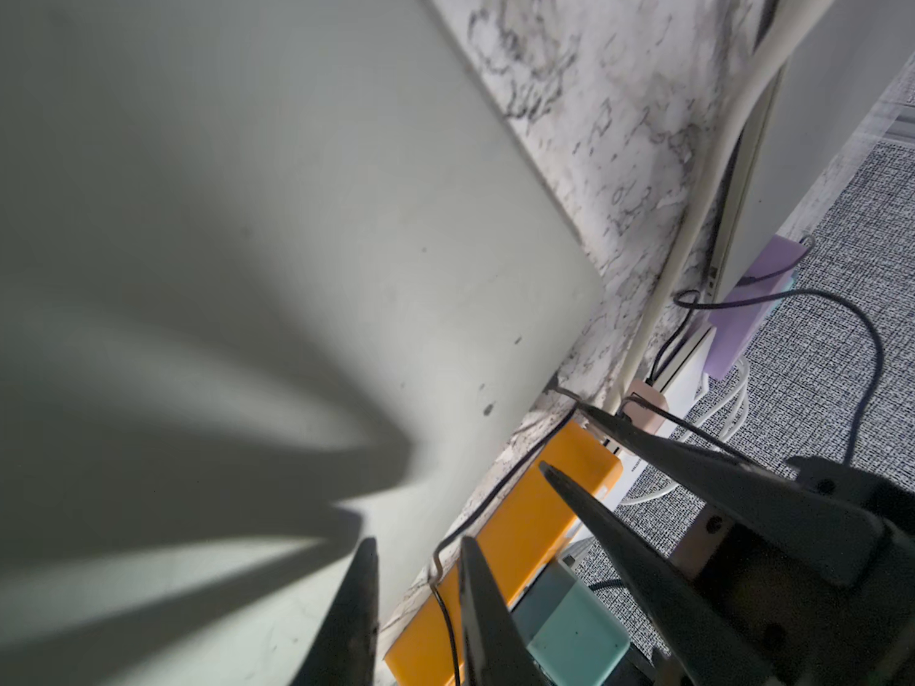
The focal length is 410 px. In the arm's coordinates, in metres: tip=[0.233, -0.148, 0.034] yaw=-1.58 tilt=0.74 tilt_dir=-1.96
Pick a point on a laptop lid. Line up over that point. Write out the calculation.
Laptop lid: at (189, 235)
Going straight down, the gripper lands at: (382, 522)
Error right in the picture ≈ -0.018 m
Error up in the picture ≈ 0.080 m
Picture right, in the arm's axes = (cos(yaw), sin(yaw)) = (cos(-1.58), sin(-1.58)) = (-0.009, -1.000)
Picture up, in the arm's axes = (-sin(yaw), cos(yaw)) = (1.000, -0.009)
Move = error right · picture right + error up · picture up = -0.018 · (-0.009, -1.000) + 0.080 · (1.000, -0.009) = (0.080, 0.017) m
New position = tip + move = (0.233, -0.148) + (0.080, 0.017) = (0.313, -0.131) m
Distance to move = √(0.080² + 0.017²) = 0.082 m
Lined up already (within 0.02 m)? 0.082 ≥ 0.02, so no
